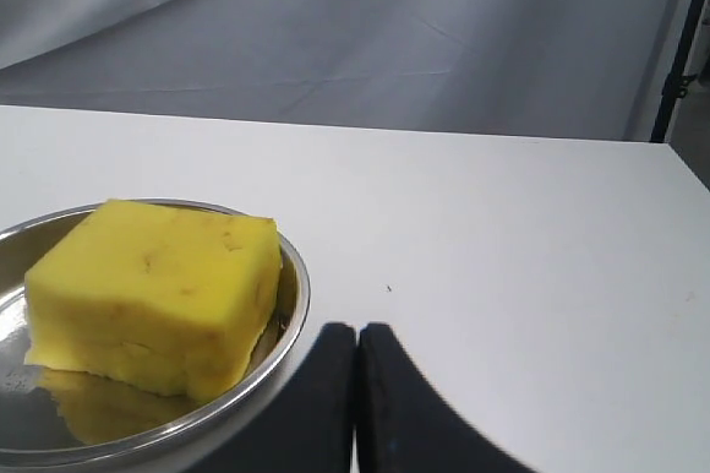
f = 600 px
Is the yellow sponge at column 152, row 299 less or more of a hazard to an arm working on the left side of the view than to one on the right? more
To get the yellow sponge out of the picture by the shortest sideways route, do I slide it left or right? left
